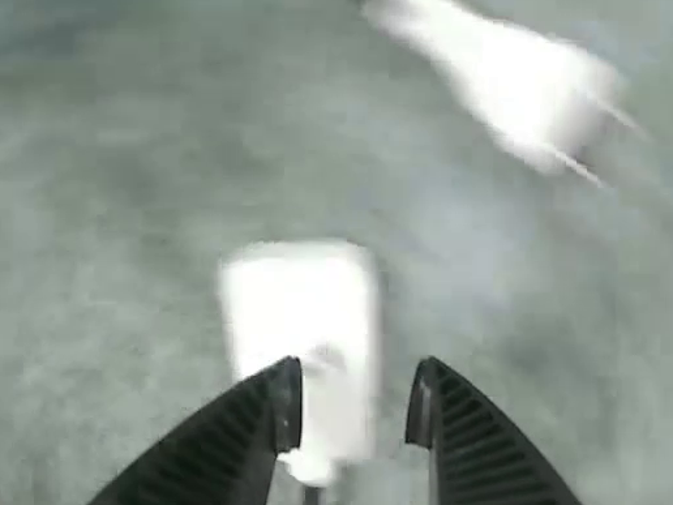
Input: Give me the depth of the small socket block seen at column 301, row 303. Give it in inches.
Output: I'd estimate 5.0 inches.
Input: Give me the depth of the spot at column 412, row 307. Give it in inches.
Output: I'd estimate 6.0 inches.
Input: Give me the depth of the spot at column 421, row 503. Give it in inches.
Output: I'd estimate 7.0 inches.
Input: Give me the depth of the spot at column 560, row 142. Give it in inches.
Output: I'd estimate 5.3 inches.
Input: Give me the depth of the spot at column 316, row 30. Give it in inches.
Output: I'd estimate 5.0 inches.
